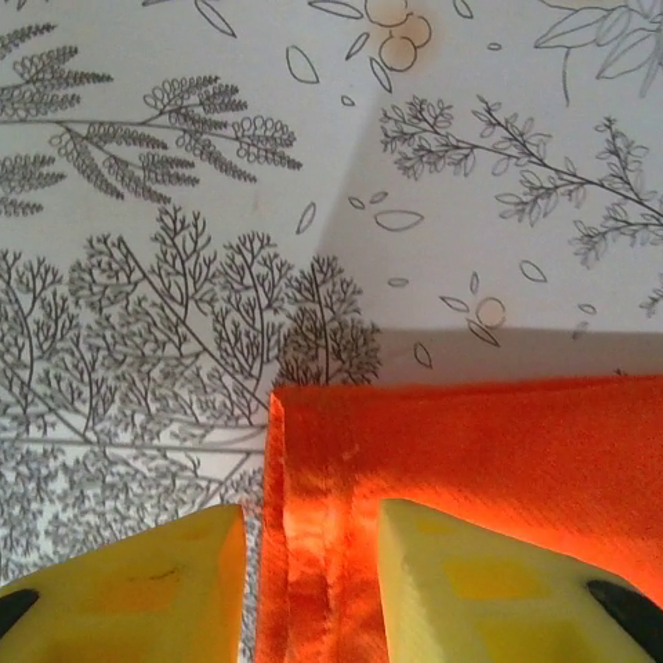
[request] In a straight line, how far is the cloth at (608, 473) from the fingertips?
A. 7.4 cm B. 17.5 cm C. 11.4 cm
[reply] A
